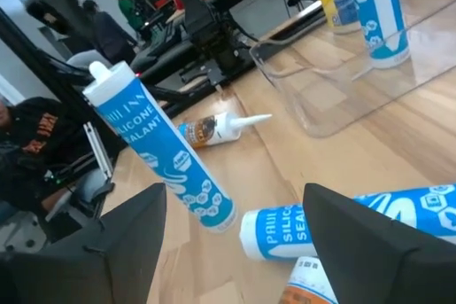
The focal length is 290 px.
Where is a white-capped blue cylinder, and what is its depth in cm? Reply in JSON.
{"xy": [128, 108], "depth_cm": 25.6}
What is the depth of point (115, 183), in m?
0.624
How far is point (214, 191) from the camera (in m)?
0.322
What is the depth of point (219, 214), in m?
0.330
